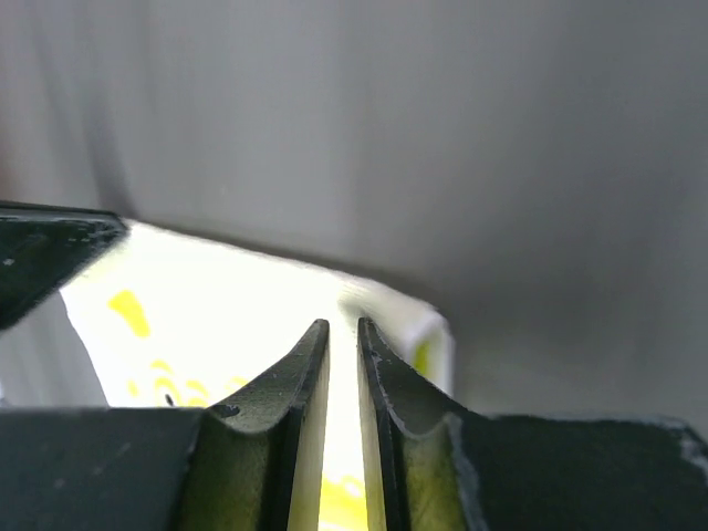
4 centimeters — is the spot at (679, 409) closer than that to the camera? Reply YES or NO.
NO
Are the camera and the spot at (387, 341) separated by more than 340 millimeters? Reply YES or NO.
NO
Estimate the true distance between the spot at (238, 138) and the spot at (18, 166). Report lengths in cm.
26.0 centimeters
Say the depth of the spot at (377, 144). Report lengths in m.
0.133 meters
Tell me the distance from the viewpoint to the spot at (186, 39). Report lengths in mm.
171 millimeters
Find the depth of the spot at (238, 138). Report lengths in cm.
16.9 centimeters
